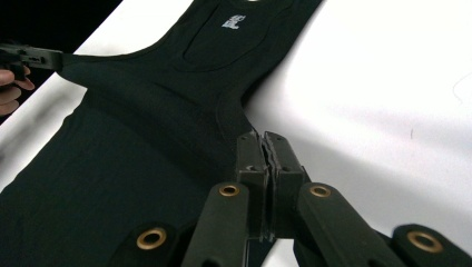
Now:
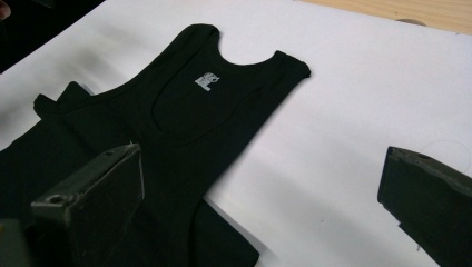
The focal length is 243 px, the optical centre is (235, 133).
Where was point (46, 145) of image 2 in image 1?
[45, 172]
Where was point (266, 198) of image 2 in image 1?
hidden
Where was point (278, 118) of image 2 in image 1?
[271, 94]
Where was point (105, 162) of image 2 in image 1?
on the gripper
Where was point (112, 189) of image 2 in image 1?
on the gripper
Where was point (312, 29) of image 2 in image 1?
out of view
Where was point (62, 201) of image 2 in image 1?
on the gripper
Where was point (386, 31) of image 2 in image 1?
out of view
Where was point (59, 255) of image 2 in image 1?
on the gripper
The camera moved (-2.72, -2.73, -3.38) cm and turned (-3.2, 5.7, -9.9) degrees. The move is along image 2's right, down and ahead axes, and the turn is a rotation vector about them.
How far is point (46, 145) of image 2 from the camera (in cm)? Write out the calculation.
Match in image 1: (45, 172)
Lens distortion: small
Without the rotation = (45, 172) rotated by (3.2, -5.7, 9.9) degrees = (0, 123)
Disparity in x = 0 - 46 = -46 px
Pixels from centre = 0 - 235 = -235 px
Depth = (focal length * move right - pixels from centre * move ahead) / disparity = (243 * (-2.72) - (-235) * (-3.38)) / (-46) = (-660.96 - 794.3) / (-46) = -1455.26 / (-46) = 31.6 cm
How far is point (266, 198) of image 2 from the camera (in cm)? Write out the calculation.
Match in image 1: hidden, so can't triangulate
Depth by eye: about 20.8 cm
